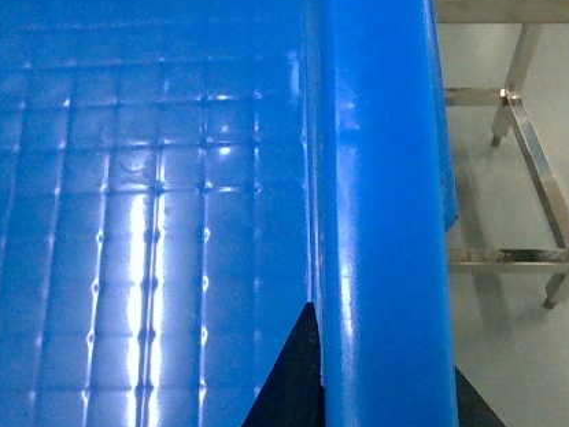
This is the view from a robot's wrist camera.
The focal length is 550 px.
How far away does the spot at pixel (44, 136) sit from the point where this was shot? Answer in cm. I'd say 25.2 centimetres.
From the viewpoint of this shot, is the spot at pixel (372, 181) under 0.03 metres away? no
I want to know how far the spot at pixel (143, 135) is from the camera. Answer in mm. 250 millimetres, roughly.
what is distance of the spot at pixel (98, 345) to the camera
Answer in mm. 226 millimetres, roughly.
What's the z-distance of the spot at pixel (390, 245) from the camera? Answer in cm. Looks like 7.1 centimetres.
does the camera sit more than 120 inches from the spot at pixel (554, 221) no
